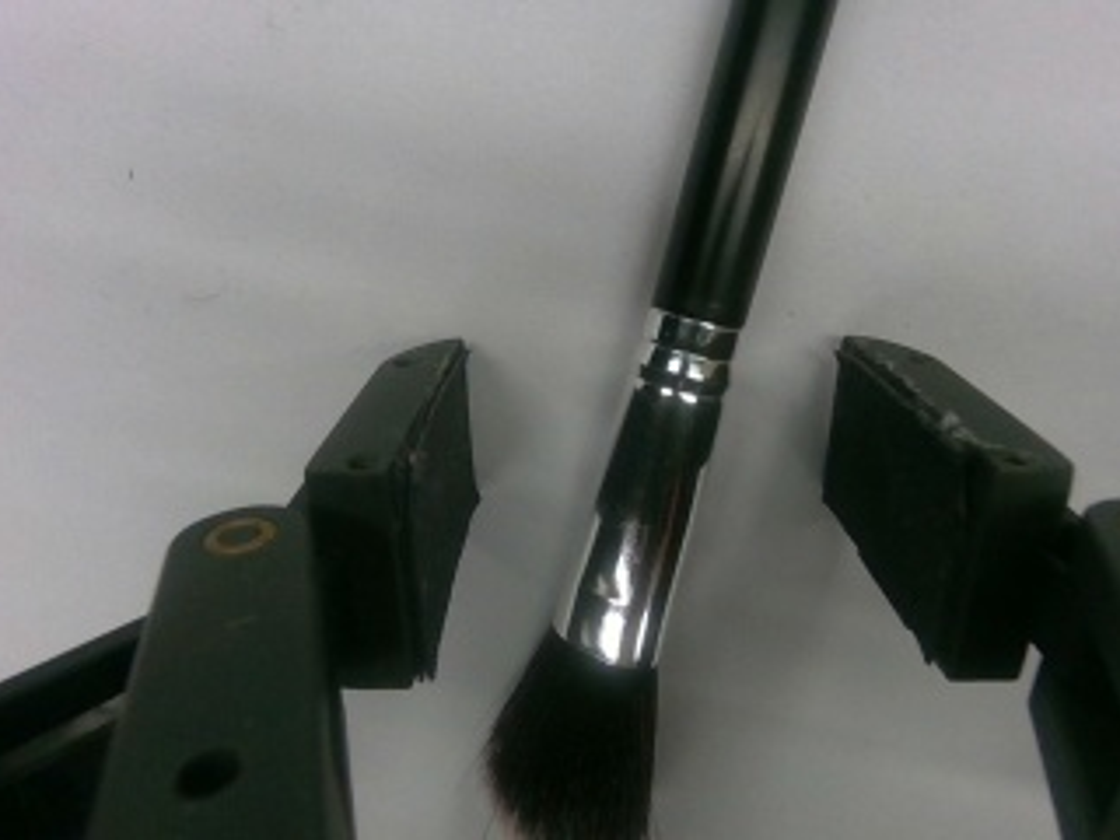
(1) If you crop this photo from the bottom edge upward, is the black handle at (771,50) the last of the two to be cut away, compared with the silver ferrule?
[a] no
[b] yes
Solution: [b]
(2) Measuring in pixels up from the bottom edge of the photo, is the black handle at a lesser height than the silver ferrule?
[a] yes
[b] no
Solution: [b]
